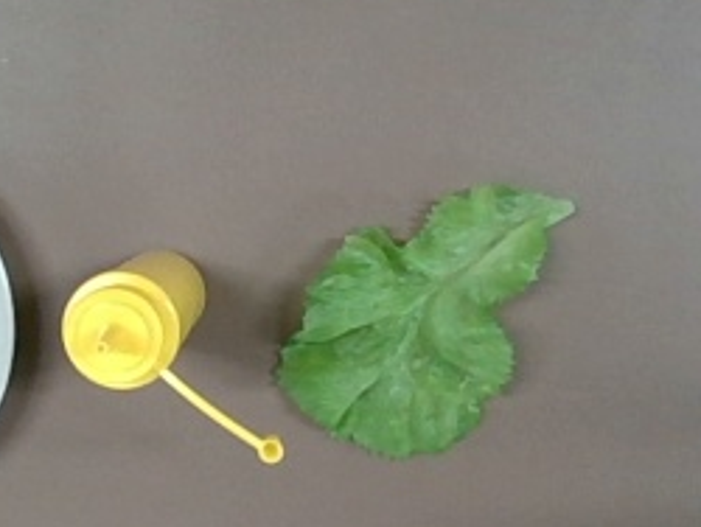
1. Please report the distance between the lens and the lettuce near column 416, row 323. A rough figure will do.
Approx. 57 cm
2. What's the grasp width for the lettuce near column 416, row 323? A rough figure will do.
Approx. 11 cm
